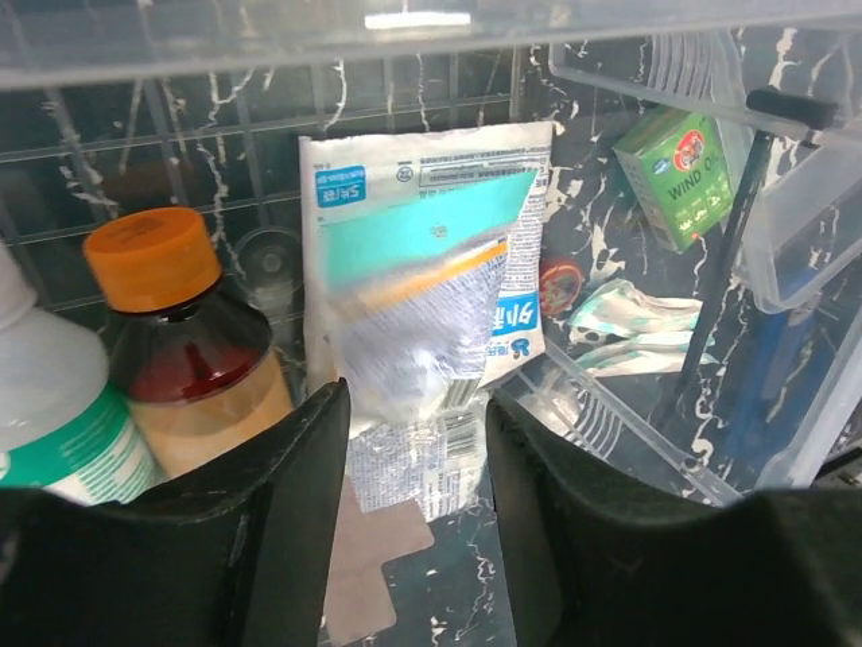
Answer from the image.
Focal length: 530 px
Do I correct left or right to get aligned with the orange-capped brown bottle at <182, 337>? Left
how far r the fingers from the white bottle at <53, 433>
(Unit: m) 0.091 m
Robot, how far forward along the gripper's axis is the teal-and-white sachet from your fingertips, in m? 0.031 m
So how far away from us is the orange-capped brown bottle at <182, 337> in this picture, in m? 0.135 m
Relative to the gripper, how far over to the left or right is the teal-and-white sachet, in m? Right 0.005 m
